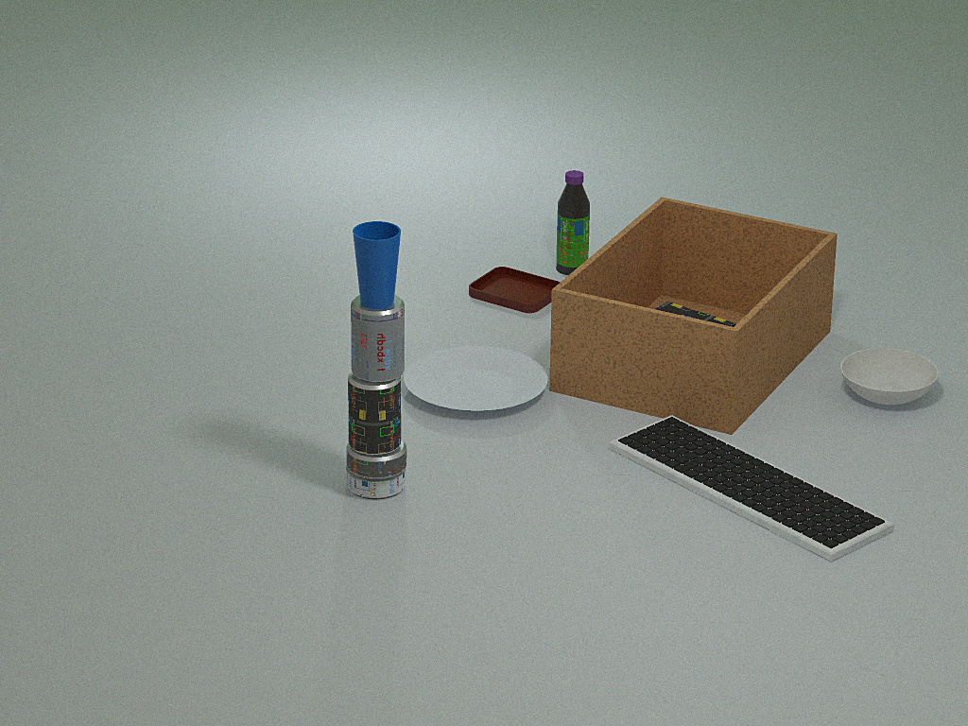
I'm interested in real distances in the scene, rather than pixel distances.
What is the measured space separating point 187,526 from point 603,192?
1.348 metres

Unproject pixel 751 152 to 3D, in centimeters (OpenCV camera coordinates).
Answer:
(48.3, -38.0, 537.0)

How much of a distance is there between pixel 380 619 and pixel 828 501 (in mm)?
692

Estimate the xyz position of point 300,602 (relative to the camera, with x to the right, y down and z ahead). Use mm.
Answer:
(-244, 318, 3943)

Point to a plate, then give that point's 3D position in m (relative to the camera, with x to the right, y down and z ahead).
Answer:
(475, 378), at (-0.012, 0.024, 4.533)

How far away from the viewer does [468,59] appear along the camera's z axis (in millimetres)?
5782

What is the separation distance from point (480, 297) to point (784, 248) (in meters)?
0.498

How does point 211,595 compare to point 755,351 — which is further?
point 755,351

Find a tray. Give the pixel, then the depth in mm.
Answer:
(513,289), 4825 mm

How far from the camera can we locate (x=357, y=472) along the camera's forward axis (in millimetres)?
4177

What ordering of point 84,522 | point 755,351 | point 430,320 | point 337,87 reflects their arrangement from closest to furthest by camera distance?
point 84,522
point 755,351
point 430,320
point 337,87

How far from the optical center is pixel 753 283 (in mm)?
4723

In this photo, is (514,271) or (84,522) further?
(514,271)

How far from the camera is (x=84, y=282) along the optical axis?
483.8 cm

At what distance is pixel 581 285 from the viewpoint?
14.780ft

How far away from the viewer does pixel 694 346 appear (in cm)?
435.5

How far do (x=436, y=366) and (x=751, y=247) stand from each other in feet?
1.809

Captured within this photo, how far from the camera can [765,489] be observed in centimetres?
420.3

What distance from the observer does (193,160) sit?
5.307m
